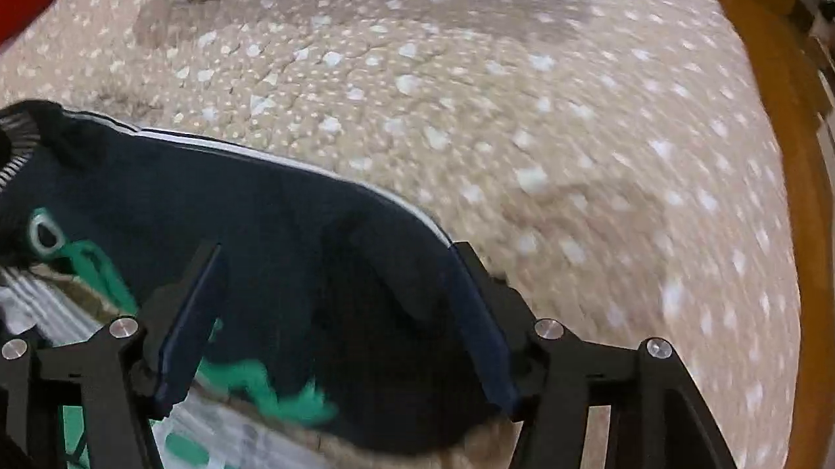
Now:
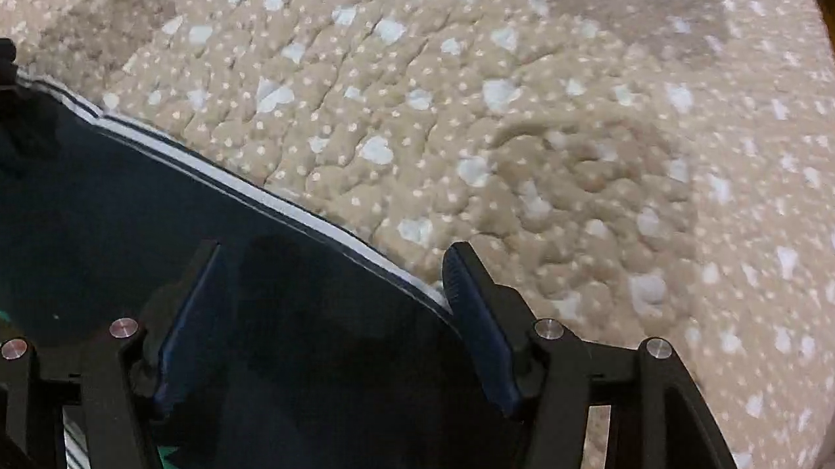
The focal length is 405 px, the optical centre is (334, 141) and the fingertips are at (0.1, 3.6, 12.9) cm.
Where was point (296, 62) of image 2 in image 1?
[273, 84]
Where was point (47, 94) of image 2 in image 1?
[90, 120]
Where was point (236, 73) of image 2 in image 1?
[234, 95]
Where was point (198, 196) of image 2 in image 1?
[220, 163]
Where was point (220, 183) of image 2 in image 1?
[238, 154]
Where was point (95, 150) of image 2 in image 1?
[139, 151]
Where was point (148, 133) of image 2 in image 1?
[179, 134]
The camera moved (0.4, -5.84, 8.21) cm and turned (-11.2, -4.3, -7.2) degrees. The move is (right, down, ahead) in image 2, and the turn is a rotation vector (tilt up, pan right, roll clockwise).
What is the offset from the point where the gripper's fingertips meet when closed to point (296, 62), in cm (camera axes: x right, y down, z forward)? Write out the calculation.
In image 1: (273, 84)
Lens distortion: small
Without the rotation = (273, 84) rotated by (11.2, 4.3, 7.2) degrees = (315, -5)
Disparity in y = -5 − 62 = -67 px
Pixels from centre = -5 − 141 = -146 px
Depth = (focal length × move down − pixels from centre × move ahead) ÷ disparity = (405 × (-5.84) − (-146) × 8.21) ÷ (-67) = (-2365.2 − (-1198.66)) ÷ (-67) = -1166.54 ÷ (-67) = 17.4 cm
Right of the camera = (x − centre x) × depth ÷ focal length = (296 − 334) × 17.4 ÷ 405 = -1.6 cm
Down from the camera = (y − centre y) × depth ÷ focal length = (62 − 141) × 17.4 ÷ 405 = -3.4 cm
Offset = (right, down, depth) − fingertips = (-1.6, -3.4, 17.4) − (0.1, 3.6, 12.9) = (-1.7, -7.0, 4.5) cm
Would closing now pinch that exact spot? no
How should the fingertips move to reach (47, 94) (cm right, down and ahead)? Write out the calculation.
In image 1: (90, 120)
Lens distortion: too large to triangulate
Depth by eye ≈ 17.7 cm
Right of the camera ≈ -15.6 cm
Down from the camera ≈ -2.6 cm
Offset = (right, down, depth) − fingertips = (-15.6, -2.6, 17.7) − (0.1, 3.6, 12.9) = (-15.7, -6.2, 4.8) cm
Would closing now pinch that exact spot? no
